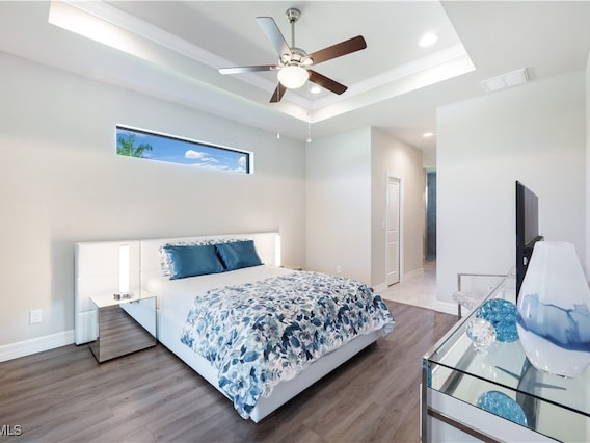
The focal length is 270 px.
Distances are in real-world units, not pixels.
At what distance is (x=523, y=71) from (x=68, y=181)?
4813 millimetres

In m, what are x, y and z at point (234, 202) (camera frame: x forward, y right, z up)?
(4.28, -0.99, 0.31)

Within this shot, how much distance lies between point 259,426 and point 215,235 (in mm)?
2717

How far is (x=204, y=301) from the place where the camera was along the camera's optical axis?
2.26 meters

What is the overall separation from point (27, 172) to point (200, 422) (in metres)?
2.77

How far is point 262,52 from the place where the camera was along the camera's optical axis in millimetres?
3000

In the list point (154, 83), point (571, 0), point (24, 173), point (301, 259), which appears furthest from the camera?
point (301, 259)

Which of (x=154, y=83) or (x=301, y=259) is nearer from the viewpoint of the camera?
(x=154, y=83)

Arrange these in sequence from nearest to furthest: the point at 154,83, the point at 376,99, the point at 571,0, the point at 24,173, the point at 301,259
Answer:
the point at 571,0 → the point at 24,173 → the point at 154,83 → the point at 376,99 → the point at 301,259

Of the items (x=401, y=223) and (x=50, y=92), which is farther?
(x=401, y=223)

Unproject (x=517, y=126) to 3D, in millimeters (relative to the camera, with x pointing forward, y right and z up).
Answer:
(3222, 2549, 1091)

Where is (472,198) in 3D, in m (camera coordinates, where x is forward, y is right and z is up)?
(3.55, 2.25, 0.30)

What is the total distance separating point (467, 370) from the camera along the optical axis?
3.56 feet

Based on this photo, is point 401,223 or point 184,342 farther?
point 401,223

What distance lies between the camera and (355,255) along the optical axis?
4.72 meters

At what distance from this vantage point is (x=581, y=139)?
9.47 feet

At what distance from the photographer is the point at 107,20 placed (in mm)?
2355

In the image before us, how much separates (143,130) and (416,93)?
3402mm

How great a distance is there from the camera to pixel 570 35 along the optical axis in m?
2.31

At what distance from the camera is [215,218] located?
159 inches

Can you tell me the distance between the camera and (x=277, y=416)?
180 cm

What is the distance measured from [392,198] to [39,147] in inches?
205

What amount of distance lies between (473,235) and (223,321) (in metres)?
3.26
